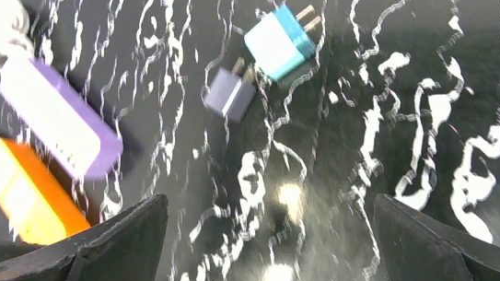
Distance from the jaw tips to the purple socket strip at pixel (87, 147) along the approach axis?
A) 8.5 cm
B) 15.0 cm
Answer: B) 15.0 cm
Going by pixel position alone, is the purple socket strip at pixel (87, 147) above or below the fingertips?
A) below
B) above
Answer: B) above
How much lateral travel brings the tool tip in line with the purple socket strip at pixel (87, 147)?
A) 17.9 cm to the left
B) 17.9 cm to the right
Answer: A) 17.9 cm to the left
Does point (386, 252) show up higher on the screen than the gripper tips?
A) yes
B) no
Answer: B) no
